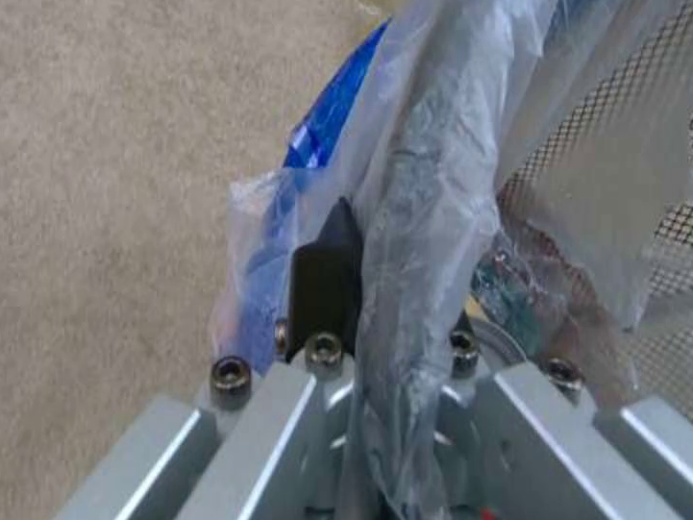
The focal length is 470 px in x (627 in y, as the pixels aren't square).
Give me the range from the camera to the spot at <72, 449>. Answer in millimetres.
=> 383 mm
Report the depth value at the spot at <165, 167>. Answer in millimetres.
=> 488 mm
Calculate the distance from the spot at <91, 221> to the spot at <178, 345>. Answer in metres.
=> 0.128 m
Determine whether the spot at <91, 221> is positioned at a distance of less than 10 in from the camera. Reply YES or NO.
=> NO
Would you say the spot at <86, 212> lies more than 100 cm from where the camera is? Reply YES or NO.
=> NO
